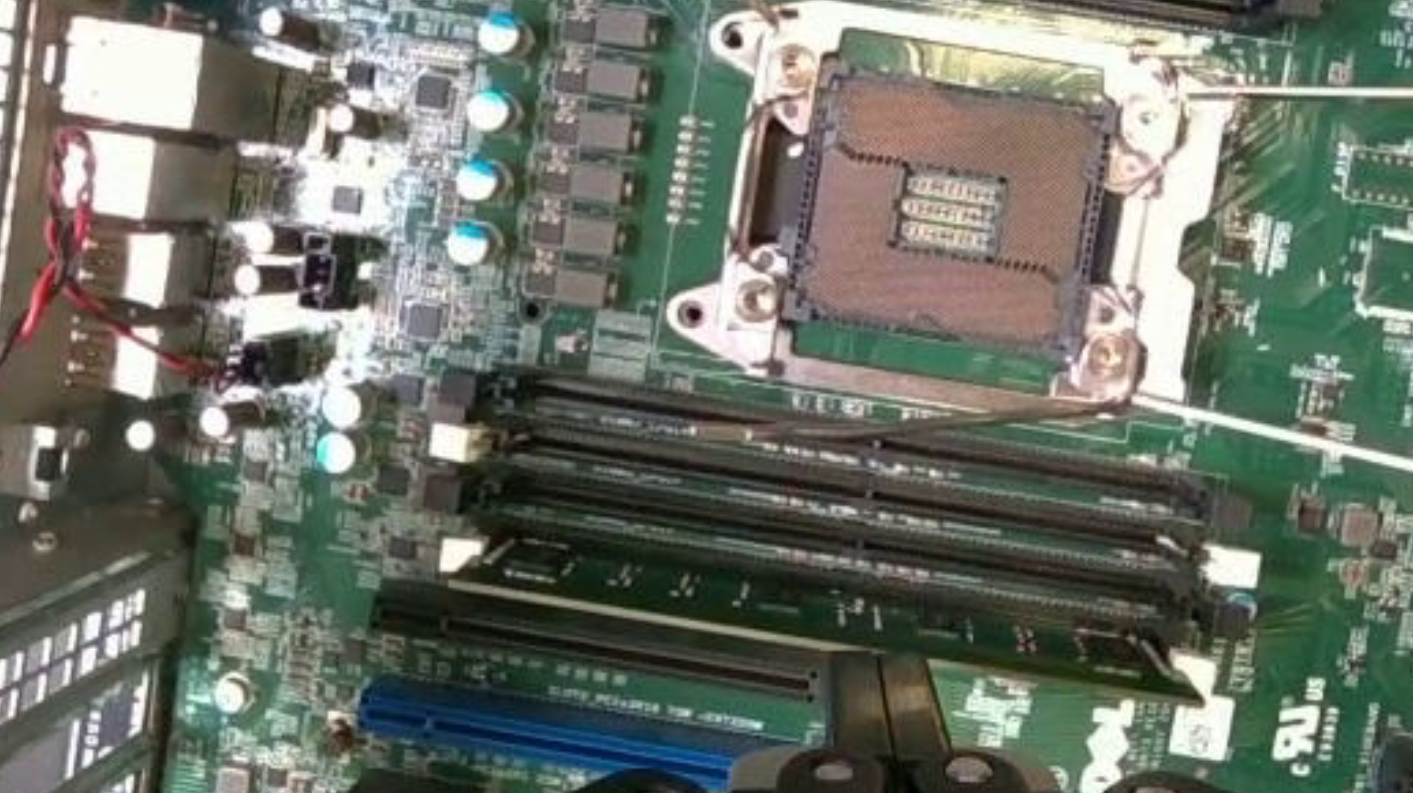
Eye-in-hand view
gripper opening for the CPU socket at 949,211 = 5.9cm
distance the CPU socket at 949,211 to the white end clip at 1233,567 = 8.6cm
